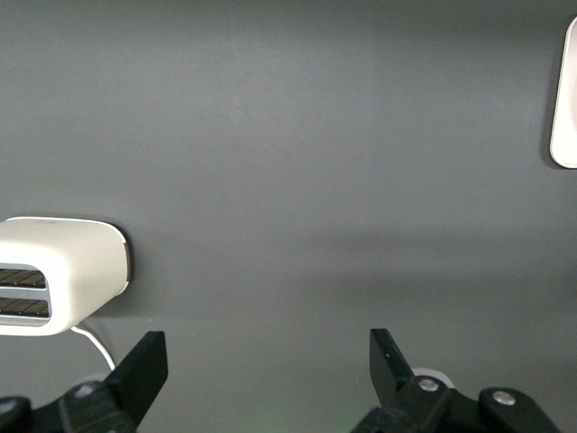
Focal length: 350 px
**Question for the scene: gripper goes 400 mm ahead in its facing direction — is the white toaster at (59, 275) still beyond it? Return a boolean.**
false

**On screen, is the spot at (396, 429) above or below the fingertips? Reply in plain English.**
In the photo, the spot at (396, 429) is below the fingertips.

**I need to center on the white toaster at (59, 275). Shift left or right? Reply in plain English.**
Horizontally, the white toaster at (59, 275) is offset from the gripper to the left.

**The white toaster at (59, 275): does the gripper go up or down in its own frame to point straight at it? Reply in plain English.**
For pointing at the white toaster at (59, 275), the required vertical shift in gripper coordinates is down.

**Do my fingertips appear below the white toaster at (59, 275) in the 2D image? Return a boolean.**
True.

